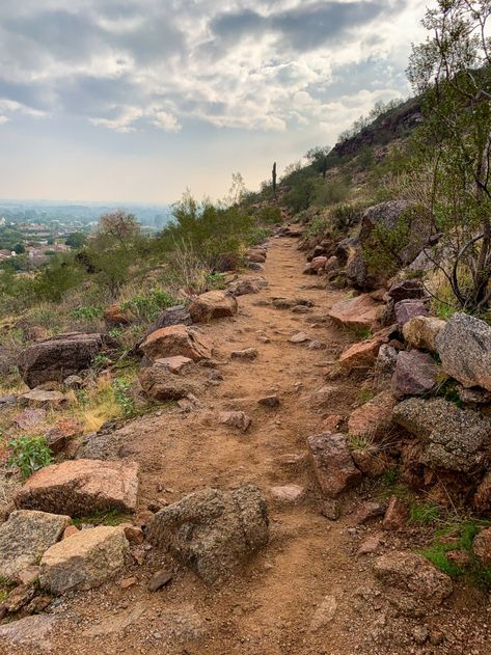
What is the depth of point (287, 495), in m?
3.135
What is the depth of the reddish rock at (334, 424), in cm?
382.4
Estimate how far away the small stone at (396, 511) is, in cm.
264.1
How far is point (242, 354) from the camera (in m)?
5.926
